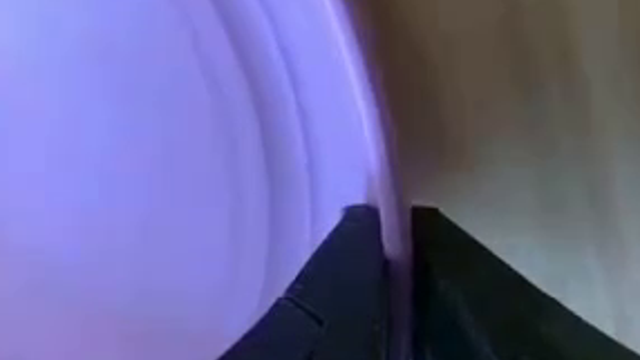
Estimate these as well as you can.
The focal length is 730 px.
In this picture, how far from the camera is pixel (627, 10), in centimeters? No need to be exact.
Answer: 10 cm
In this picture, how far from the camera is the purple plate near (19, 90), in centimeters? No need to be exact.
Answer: 15 cm
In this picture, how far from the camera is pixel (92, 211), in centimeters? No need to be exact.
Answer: 15 cm
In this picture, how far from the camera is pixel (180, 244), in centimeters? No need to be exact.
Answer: 14 cm
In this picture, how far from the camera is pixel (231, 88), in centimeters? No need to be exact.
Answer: 13 cm
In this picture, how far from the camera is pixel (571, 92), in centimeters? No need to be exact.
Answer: 10 cm
